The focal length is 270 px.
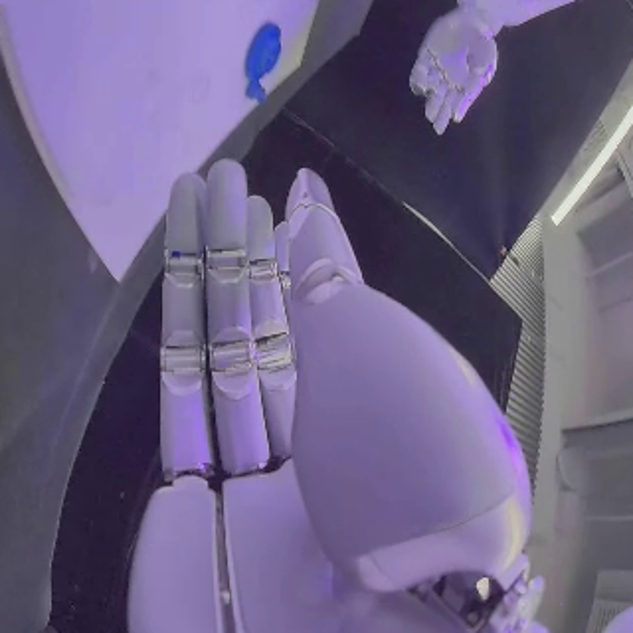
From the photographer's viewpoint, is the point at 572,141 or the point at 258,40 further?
the point at 572,141

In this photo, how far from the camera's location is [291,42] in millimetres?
306

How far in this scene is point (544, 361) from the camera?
125.2 centimetres

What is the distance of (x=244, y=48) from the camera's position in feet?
0.740

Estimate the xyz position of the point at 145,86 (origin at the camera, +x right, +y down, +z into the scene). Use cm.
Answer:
(-13.2, -12.9, 14.7)

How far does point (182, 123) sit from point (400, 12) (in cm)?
70.5

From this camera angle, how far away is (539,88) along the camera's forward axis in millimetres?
560

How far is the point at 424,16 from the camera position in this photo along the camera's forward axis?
1.664 feet

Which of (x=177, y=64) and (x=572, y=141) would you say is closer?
(x=177, y=64)

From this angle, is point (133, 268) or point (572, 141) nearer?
point (133, 268)

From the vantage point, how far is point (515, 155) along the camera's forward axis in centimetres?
76.8

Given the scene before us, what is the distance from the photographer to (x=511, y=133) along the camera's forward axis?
71.8 centimetres

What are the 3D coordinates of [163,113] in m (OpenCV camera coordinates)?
(-0.137, -0.133, 0.185)

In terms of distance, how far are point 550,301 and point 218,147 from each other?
2.108 metres

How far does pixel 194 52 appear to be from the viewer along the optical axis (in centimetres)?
17.0

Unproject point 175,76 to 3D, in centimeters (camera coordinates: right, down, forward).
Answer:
(-12.3, -15.2, 16.9)

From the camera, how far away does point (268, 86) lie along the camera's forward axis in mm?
332

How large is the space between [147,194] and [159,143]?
0.045 metres

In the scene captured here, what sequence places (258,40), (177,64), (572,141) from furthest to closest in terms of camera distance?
(572,141), (258,40), (177,64)

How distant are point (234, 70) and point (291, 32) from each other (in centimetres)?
12.4

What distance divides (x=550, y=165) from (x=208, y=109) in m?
1.217

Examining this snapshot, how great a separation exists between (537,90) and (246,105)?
97.1 cm

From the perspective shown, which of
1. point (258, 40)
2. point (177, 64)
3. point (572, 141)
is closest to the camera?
point (177, 64)
